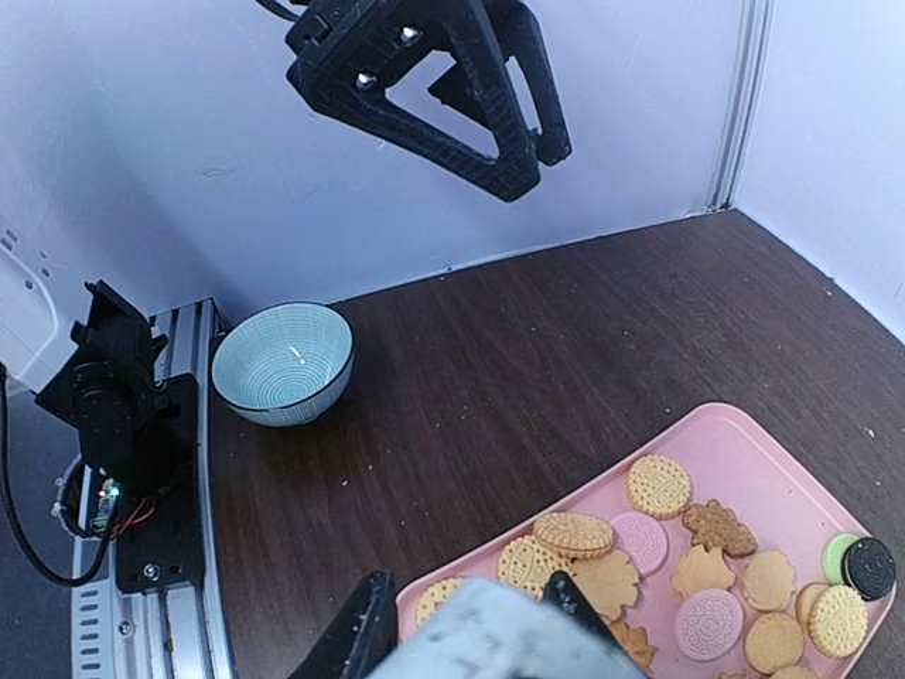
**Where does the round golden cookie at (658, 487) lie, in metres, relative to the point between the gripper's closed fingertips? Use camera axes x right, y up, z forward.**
[0.131, -0.046, 0.200]

